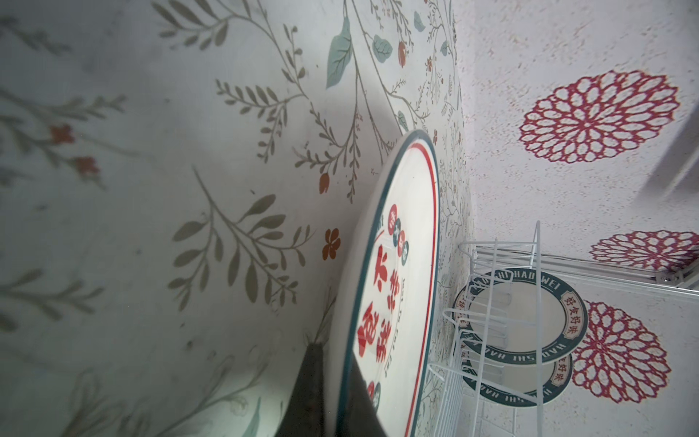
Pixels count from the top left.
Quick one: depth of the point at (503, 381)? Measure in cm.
41.0 centimeters
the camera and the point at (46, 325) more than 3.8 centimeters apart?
Yes
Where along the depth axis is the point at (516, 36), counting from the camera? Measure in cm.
33.5 centimeters
